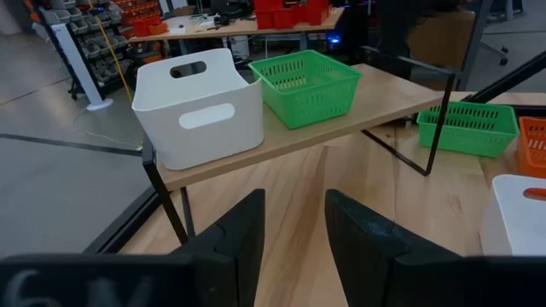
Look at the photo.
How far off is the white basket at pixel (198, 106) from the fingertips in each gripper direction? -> It needs 8.6 centimeters to the left, 0.9 centimeters up and 17.4 centimeters forward.
